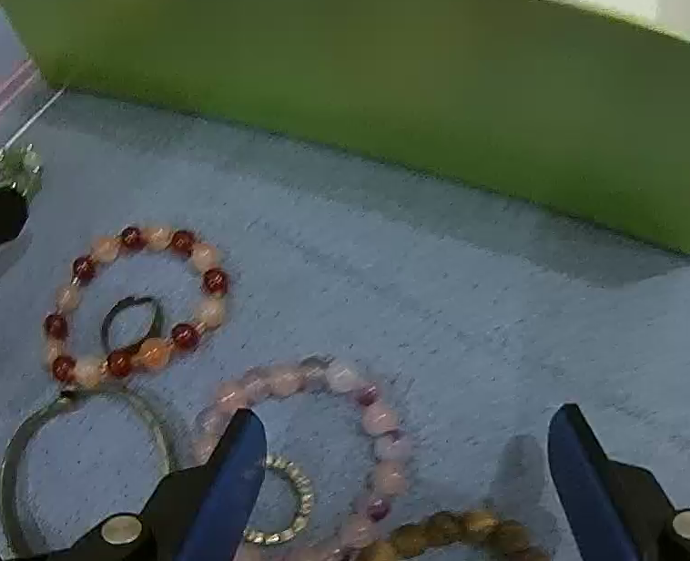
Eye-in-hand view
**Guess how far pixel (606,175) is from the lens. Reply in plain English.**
Around 134 millimeters.

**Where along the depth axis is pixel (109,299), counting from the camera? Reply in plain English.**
Somewhere near 164 millimeters.

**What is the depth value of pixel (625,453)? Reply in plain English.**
Roughly 123 millimeters.

